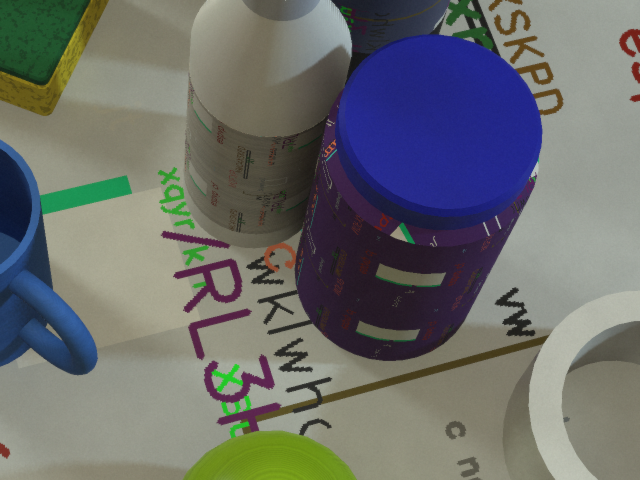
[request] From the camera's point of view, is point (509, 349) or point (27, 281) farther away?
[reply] point (509, 349)
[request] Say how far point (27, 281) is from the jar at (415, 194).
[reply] approximately 5.9 inches
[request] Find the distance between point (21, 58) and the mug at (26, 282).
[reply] approximately 5.0 inches
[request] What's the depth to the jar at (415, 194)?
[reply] approximately 20.5 inches
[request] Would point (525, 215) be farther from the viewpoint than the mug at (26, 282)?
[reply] yes
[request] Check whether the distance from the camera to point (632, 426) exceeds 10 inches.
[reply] yes
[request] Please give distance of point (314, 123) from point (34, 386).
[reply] approximately 6.4 inches
